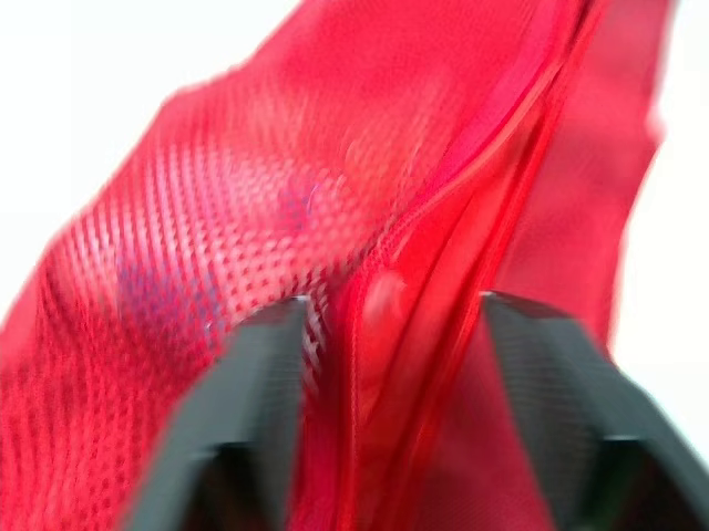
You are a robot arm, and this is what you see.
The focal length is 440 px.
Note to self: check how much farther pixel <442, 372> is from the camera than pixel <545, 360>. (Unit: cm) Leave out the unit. 3.8
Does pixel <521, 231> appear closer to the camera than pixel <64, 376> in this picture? no
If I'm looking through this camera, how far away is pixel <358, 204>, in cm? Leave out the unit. 12.0
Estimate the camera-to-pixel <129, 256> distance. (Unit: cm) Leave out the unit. 10.7
